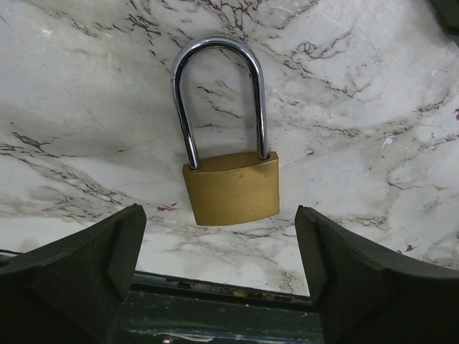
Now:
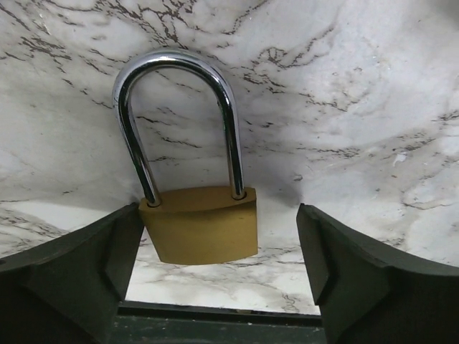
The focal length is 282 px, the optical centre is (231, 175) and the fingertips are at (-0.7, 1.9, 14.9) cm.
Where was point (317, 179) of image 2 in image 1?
[325, 154]
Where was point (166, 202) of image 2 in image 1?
[204, 165]
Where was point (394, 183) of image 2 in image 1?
[383, 163]
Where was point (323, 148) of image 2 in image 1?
[333, 127]
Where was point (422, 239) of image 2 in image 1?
[400, 219]
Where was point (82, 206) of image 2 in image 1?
[131, 165]
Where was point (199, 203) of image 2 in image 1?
[234, 165]
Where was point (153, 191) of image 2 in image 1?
[194, 156]
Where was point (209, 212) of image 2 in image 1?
[240, 172]
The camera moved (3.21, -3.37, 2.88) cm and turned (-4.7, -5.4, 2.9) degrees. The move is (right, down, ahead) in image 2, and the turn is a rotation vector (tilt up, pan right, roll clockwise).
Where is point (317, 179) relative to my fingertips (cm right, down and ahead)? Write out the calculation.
Same point in image 1: (325, 154)
Lens distortion: small
Without the rotation = (325, 154) rotated by (4.7, 5.4, -2.9) degrees = (355, 124)
Parallax in y = 124 - 179 = -55 px
Pixels from centre = 124 - 175 = -51 px
Depth = (focal length * move down - pixels from centre * move ahead) / parallax = (282 * (-3.37) - (-51) * 2.88) / (-55) = (-950.34 - (-146.88)) / (-55) = -803.46 / (-55) = 14.6 cm
Right of the camera = (x - centre x) * depth / focal length = (317 - 231) * 14.6 / 282 = 4.5 cm
Down from the camera = (y - centre y) * depth / focal length = (179 - 175) * 14.6 / 282 = 0.2 cm
Offset = (right, down, depth) - fingertips = (4.5, 0.2, 14.6) - (-0.7, 1.9, 14.9) = (5.2, -1.7, -0.3) cm
Between the fingers? no
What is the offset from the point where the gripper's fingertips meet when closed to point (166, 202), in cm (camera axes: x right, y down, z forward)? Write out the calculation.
Same point in image 1: (204, 165)
Lens distortion: small
Without the rotation = (204, 165) rotated by (4.7, 5.4, -2.9) degrees = (230, 143)
Parallax in x = 230 - 166 = 64 px
Pixels from centre = 230 - 231 = -1 px
Depth = (focal length * move right - pixels from centre * move ahead) / parallax = (282 * 3.21 - (-1) * 2.88) / 64 = (905.22 - (-2.88)) / 64 = 908.1 / 64 = 14.2 cm
Right of the camera = (x - centre x) * depth / focal length = (166 - 231) * 14.2 / 282 = -3.3 cm
Down from the camera = (y - centre y) * depth / focal length = (202 - 175) * 14.2 / 282 = 1.4 cm
Offset = (right, down, depth) - fingertips = (-3.3, 1.4, 14.2) - (-0.7, 1.9, 14.9) = (-2.6, -0.5, -0.7) cm
Between the fingers? maybe
